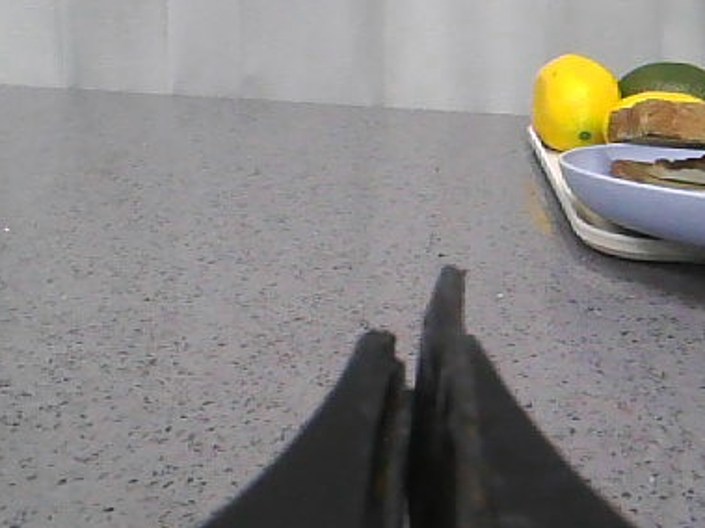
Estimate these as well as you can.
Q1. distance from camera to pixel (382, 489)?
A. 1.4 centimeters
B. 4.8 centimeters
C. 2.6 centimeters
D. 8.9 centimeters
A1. D

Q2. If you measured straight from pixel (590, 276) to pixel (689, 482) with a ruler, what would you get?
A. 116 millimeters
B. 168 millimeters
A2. B

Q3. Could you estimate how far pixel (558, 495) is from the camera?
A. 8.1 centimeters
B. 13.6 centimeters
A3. A

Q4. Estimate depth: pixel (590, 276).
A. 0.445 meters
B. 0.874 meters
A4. A

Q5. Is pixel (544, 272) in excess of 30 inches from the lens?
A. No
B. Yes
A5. A

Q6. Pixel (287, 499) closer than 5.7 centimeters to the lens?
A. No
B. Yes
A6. A

